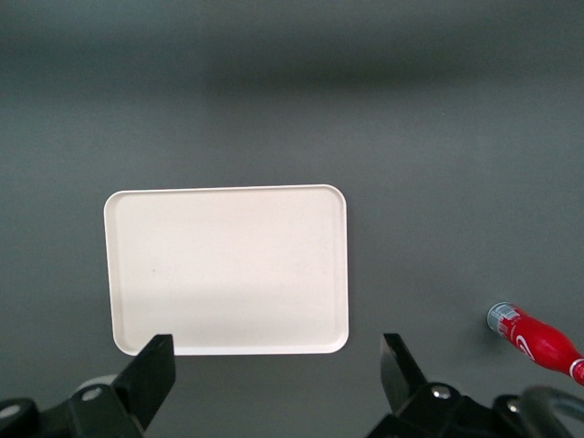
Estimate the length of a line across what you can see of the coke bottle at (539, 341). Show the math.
Real size ≈ 5.3 cm
Edge pixels: (530, 358), (549, 324)
Size in the image = sqrt((549 - 530)^2 + (358 - 324)^2) = 39 px
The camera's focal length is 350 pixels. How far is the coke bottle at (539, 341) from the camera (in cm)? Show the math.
Depth = focal length * real size / size in the image = 350 * 5.3 / 39 = 47.6 cm
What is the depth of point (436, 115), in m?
0.540
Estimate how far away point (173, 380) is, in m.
0.143
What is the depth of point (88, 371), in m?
0.580
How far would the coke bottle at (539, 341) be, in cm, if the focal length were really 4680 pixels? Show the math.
Depth = focal length * real size / size in the image = 4680 * 5.3 / 39 = 636.0 cm
